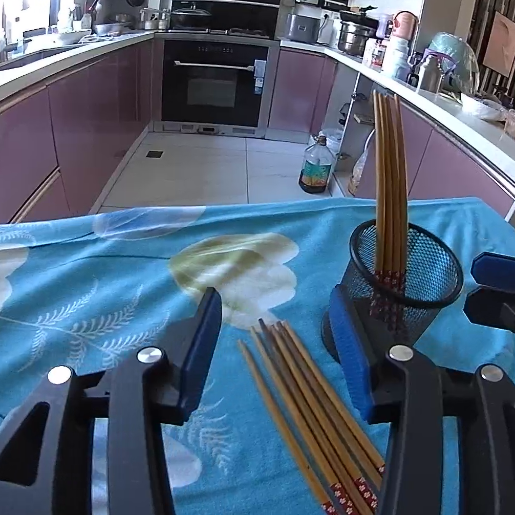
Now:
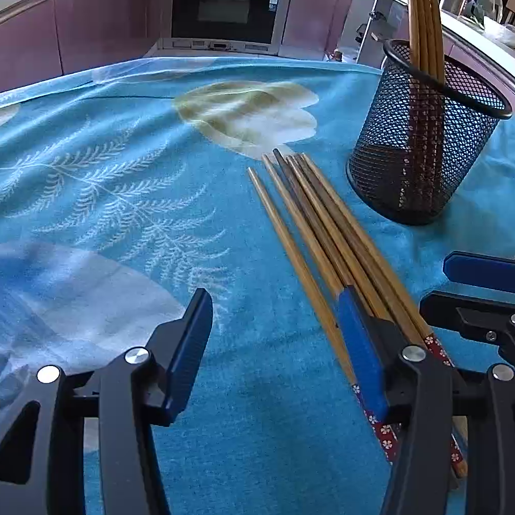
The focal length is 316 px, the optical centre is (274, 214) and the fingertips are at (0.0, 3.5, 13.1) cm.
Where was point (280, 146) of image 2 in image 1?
[264, 314]
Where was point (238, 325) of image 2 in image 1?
[238, 469]
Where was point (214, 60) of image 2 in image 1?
[202, 211]
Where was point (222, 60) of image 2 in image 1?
[209, 210]
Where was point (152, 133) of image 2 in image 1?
[155, 302]
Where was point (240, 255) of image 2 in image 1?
[236, 418]
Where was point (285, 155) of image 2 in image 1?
[268, 325]
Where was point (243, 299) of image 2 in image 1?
[240, 451]
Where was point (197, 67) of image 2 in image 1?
[187, 220]
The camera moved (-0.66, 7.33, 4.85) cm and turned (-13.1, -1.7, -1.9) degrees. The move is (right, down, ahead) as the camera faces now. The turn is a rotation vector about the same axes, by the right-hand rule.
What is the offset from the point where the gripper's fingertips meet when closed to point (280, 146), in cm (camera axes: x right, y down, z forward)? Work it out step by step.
In image 1: (264, 314)
Lens distortion: small
Corrected for the turn = (264, 314) rotated by (13.1, 1.7, 1.9) degrees = (272, 238)
Parallax in y = 238 - 146 = 92 px
Pixels from centre = 238 - 214 = 24 px
Depth = (focal length * move down - pixels from centre * move ahead) / parallax = (316 * 7.33 - 24 * 4.85) / 92 = (2316.28 - 116.4) / 92 = 2199.88 / 92 = 23.9 cm
Right of the camera = (x - centre x) * depth / focal length = (280 - 274) * 23.9 / 316 = 0.5 cm
Down from the camera = (y - centre y) * depth / focal length = (146 - 214) * 23.9 / 316 = -5.1 cm
Offset = (right, down, depth) - fingertips = (0.5, -5.1, 23.9) - (0.0, 3.5, 13.1) = (0.5, -8.6, 10.8) cm
Between the fingers? no
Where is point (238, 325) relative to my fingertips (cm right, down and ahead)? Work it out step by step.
In image 1: (238, 469)
Lens distortion: too large to triangulate
Estimated depth ≈ 13.7 cm
Right of the camera ≈ -1.6 cm
Down from the camera ≈ 5.0 cm
Offset = (right, down, depth) - fingertips = (-1.6, 5.0, 13.7) - (0.0, 3.5, 13.1) = (-1.6, 1.5, 0.6) cm
Between the fingers? maybe
